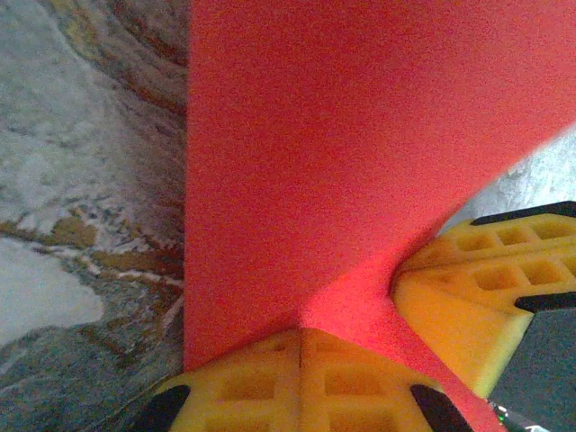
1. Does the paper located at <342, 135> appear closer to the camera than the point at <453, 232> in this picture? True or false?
True
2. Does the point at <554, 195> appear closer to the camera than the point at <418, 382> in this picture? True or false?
False
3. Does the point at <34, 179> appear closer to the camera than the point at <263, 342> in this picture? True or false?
True
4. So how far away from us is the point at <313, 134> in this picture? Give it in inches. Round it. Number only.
3
